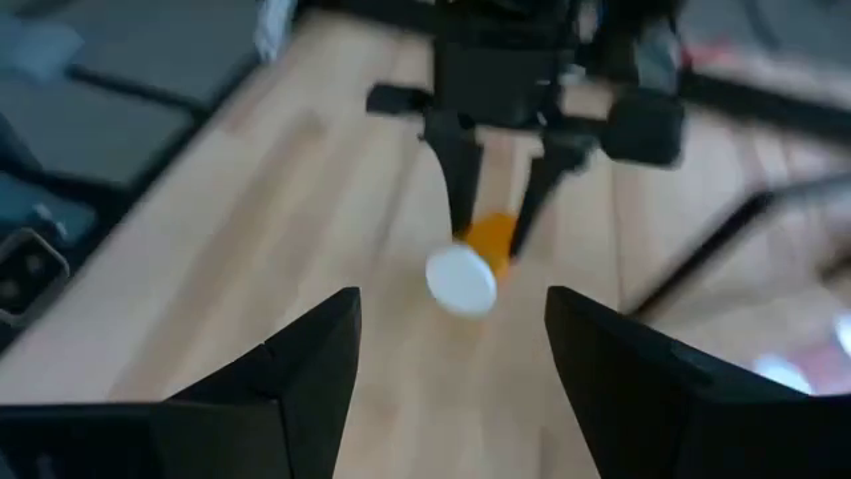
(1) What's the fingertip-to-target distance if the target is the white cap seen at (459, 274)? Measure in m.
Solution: about 0.156 meters
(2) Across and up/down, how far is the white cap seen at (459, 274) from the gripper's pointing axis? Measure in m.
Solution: 0.012 meters right, 0.059 meters down
